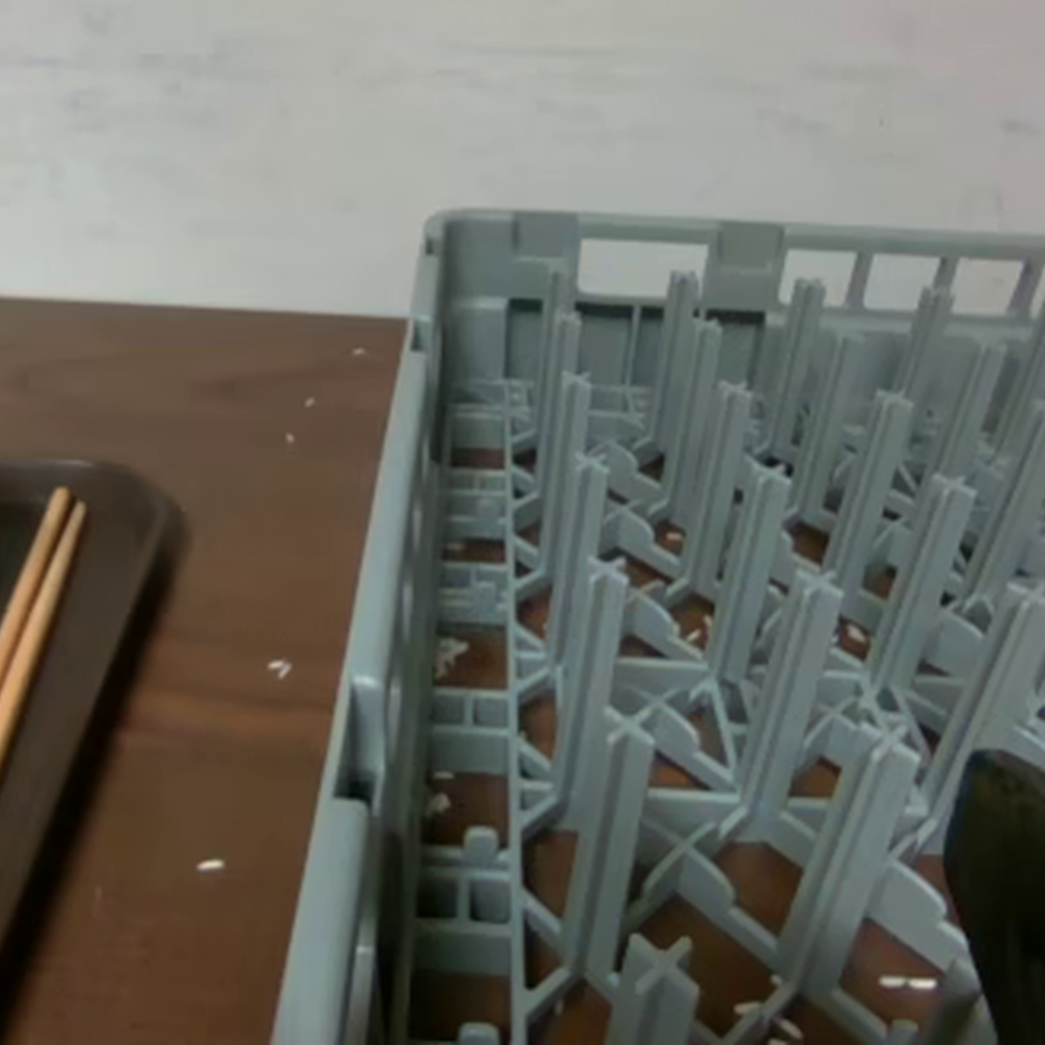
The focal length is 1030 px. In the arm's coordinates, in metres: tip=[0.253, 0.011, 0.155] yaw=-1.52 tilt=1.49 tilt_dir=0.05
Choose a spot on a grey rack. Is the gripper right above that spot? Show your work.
Grey rack: pixel (620, 589)
Going straight down, the gripper lands: below the picture
Error right in the picture: about 0.047 m
Error up in the picture: about 0.143 m
Picture right, in the arm's axes = (cos(yaw), sin(yaw)) = (cos(-1.52), sin(-1.52)) = (0.051, -0.999)
Picture up, in the arm's axes = (-sin(yaw), cos(yaw)) = (0.999, 0.051)
Move = error right * picture right + error up * picture up = 0.047 * (0.051, -0.999) + 0.143 * (0.999, 0.051) = (0.145, -0.040) m
Goal = tip + move = (0.253, 0.011) + (0.145, -0.040) = (0.398, -0.029) m
Distance to move = sqrt(0.145^2 + (-0.040)^2) = 0.150 m
Lined up (within 0.02 m)? 0.150 >= 0.02, so no
